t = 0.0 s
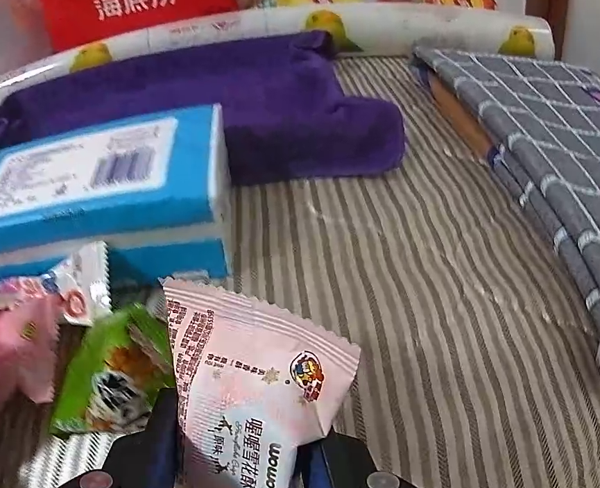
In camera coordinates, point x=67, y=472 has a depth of 140 mm.
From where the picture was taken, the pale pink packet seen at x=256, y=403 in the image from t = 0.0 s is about 89 mm away.
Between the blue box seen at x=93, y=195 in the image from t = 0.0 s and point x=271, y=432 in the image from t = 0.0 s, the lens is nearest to point x=271, y=432 in the image from t = 0.0 s.
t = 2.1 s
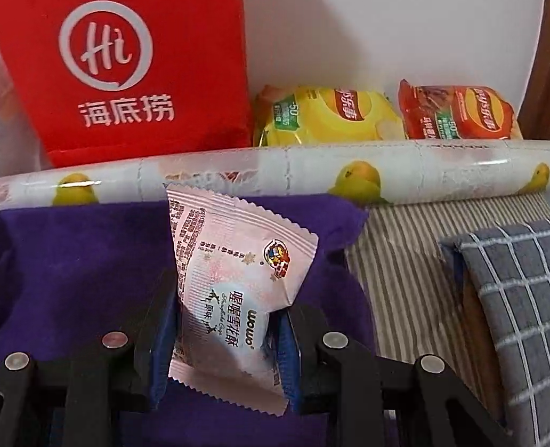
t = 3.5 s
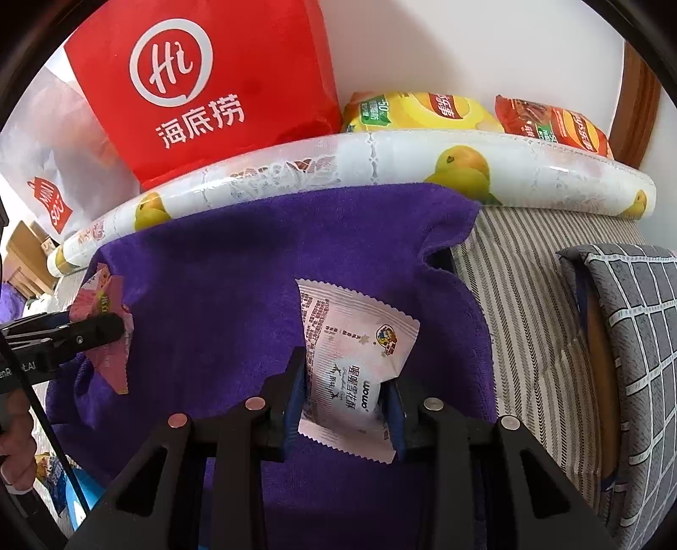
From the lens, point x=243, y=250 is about 178 mm away.
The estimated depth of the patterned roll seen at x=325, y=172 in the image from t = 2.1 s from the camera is 266 mm.
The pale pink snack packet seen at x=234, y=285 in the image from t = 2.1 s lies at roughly 94 mm from the camera.
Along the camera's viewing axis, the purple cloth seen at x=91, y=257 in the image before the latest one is 259 mm out.
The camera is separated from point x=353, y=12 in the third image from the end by 412 mm.
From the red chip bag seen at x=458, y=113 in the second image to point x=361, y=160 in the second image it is 190 mm.
